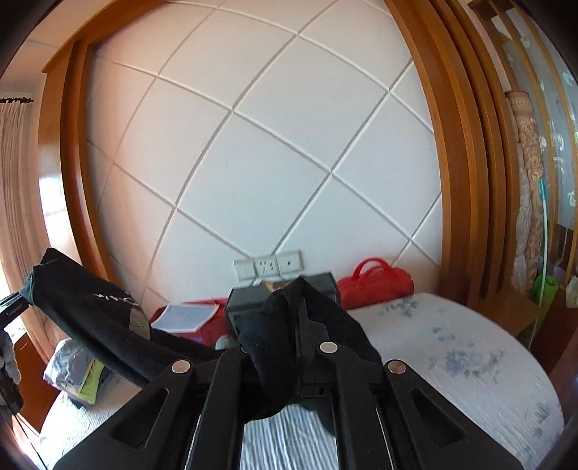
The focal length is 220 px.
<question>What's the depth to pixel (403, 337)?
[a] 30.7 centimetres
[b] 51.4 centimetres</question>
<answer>[b]</answer>
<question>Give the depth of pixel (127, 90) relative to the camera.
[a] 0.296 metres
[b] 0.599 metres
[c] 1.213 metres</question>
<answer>[b]</answer>
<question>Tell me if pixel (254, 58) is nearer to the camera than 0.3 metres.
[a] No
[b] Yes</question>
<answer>[a]</answer>
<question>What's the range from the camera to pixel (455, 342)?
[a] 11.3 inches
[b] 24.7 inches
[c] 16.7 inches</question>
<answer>[c]</answer>
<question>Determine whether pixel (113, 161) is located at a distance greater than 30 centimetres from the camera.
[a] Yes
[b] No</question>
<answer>[a]</answer>
